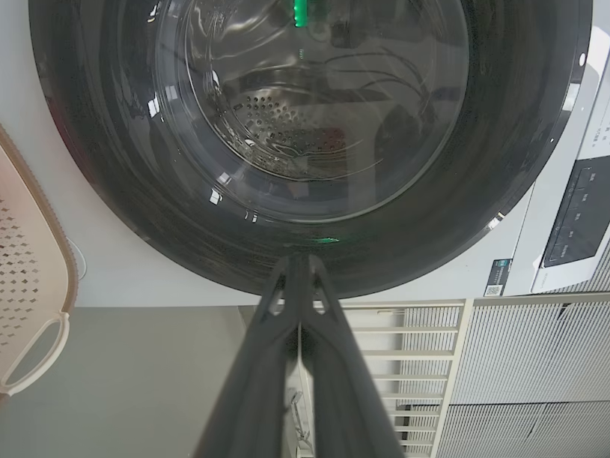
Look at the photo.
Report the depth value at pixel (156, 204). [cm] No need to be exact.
39 centimetres
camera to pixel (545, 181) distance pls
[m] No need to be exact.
0.40 metres
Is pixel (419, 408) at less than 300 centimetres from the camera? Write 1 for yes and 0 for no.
1
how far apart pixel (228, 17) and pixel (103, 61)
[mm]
124 millimetres
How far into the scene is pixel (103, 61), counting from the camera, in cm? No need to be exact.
31 centimetres
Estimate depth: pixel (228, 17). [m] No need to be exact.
0.34 metres
